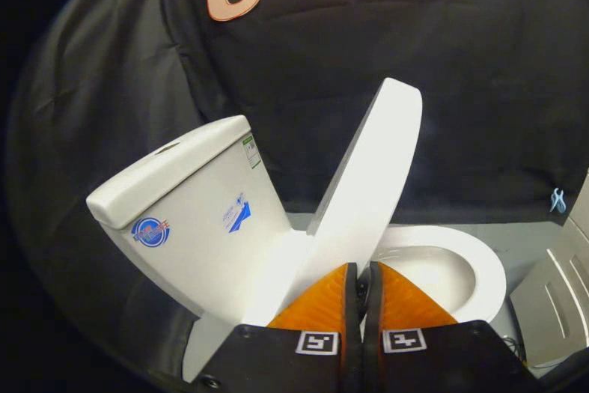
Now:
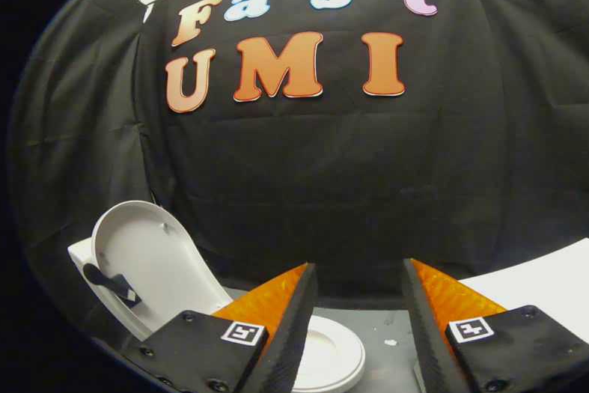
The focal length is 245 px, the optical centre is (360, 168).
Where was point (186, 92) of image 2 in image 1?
[234, 0]
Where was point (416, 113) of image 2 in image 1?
[502, 9]
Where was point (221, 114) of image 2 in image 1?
[282, 11]
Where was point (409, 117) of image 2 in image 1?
[495, 12]
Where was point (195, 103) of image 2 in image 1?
[248, 6]
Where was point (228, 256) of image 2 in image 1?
[294, 171]
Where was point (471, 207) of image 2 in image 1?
[554, 110]
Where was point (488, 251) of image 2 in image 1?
[564, 160]
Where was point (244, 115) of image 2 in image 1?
[311, 8]
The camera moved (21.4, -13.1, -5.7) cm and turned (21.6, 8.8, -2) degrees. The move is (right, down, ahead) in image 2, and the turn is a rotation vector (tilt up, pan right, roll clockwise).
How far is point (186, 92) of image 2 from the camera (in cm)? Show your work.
In image 1: (234, 0)
Lens distortion: too large to triangulate
Estimated depth: about 95.5 cm
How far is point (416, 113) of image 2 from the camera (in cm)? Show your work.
In image 1: (502, 9)
Lens distortion: too large to triangulate
Estimated depth: about 96.3 cm
